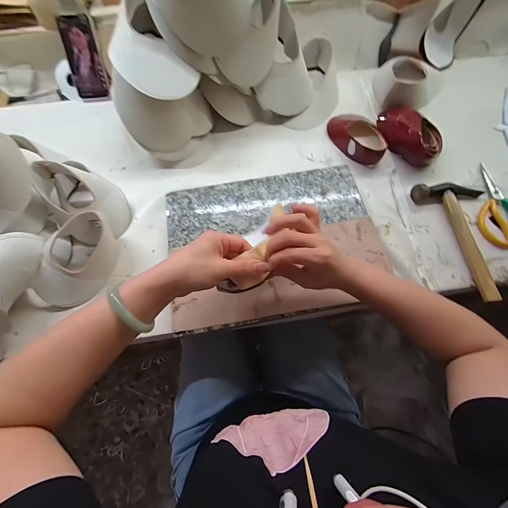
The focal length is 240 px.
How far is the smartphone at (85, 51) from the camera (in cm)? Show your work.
Opposite edges: (74, 14), (94, 98)
Real size across the line of sight ≈ 20.7 cm
Apparent size = √((94 − 74)² + (98 − 14)²) = 86 px
Depth = focal length × real size / apparent size = 240 × 20.7 / 86 = 57.8 cm
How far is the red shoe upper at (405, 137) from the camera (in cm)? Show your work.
Opposite edges: (381, 113), (436, 157)
Real size across the line of sight ≈ 15.7 cm
Apparent size = √((436 − 381)² + (157 − 113)²) = 70 px
Depth = focal length × real size / apparent size = 240 × 15.7 / 70 = 53.8 cm
